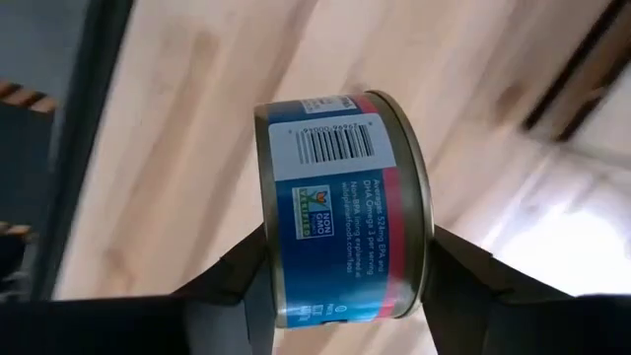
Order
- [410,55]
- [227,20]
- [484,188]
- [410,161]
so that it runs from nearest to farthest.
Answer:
[410,161] < [227,20] < [410,55] < [484,188]

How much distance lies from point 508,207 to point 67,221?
348 millimetres

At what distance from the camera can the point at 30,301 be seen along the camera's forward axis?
24.7 centimetres

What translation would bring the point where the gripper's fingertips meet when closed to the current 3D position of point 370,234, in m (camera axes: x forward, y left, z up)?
(-0.028, -0.002, 0.005)

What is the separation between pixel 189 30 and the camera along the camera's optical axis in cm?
19.4

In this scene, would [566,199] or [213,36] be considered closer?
[213,36]

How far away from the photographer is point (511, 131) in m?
0.248

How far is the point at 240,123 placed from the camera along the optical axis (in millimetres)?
219

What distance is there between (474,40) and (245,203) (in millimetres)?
200

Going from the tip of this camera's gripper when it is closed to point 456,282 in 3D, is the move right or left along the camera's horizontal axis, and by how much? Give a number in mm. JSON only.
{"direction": "right", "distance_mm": 20}

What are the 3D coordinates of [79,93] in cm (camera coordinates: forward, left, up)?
(19.7, 15.1, 5.4)

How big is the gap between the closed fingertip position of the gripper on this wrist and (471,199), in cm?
19.4

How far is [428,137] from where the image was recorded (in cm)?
24.0

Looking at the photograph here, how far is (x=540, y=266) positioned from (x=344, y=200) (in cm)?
31.4

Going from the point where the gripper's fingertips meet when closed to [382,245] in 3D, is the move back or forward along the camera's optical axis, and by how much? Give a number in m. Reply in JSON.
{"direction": "back", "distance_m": 0.027}

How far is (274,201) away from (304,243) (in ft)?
0.042

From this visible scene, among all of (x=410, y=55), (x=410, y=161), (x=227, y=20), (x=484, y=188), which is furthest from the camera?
(x=484, y=188)

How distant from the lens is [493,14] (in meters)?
0.215

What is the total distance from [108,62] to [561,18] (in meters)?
0.303

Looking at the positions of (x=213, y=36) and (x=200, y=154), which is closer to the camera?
(x=213, y=36)

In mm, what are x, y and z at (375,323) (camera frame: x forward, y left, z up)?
(308, -52, -140)

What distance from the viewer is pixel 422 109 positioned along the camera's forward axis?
9.14 inches

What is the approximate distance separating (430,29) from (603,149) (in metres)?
0.142

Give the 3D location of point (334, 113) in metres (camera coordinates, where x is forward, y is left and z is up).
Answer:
(0.094, -0.004, 0.019)

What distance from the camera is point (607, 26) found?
22.8cm

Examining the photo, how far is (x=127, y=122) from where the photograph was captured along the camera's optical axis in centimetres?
20.9
